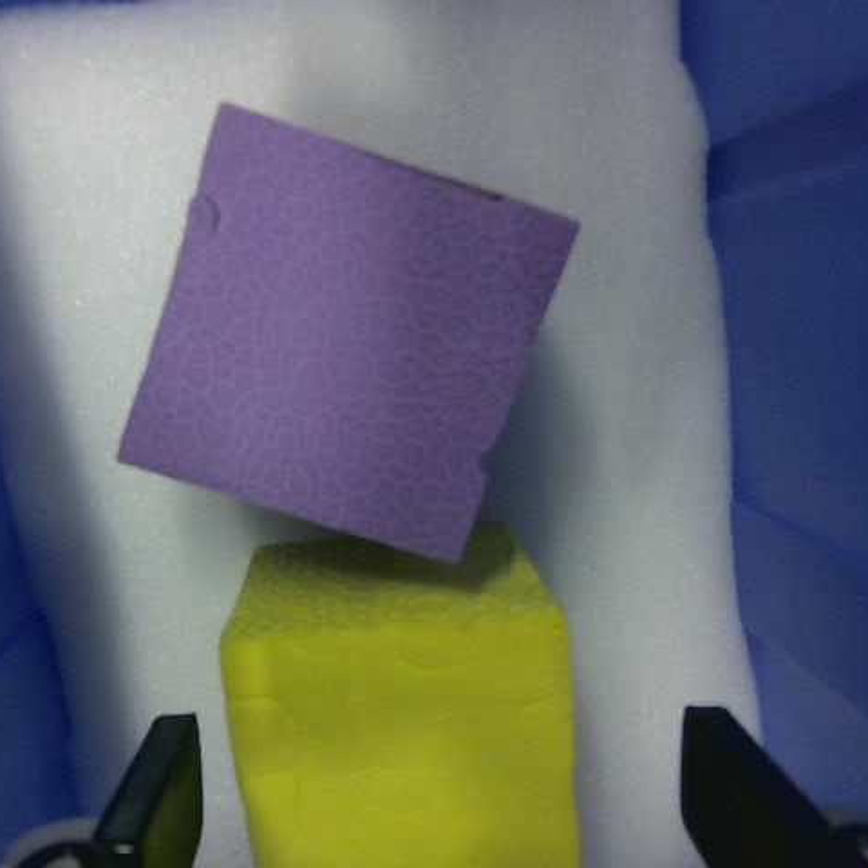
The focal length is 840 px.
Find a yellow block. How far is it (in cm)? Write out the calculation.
Pixel: (402, 726)
Endpoints: (226, 707), (571, 696)
Apparent span = √((571 - 226)² + (707 - 696)²) = 345 px
Real span ≈ 6.2 cm
Distance from the camera = focal length × real span / apparent span = 840 × 6.2 / 345 = 15.1 cm
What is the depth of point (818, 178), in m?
0.153
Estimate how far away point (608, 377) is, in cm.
20.0
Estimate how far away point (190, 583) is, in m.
0.209
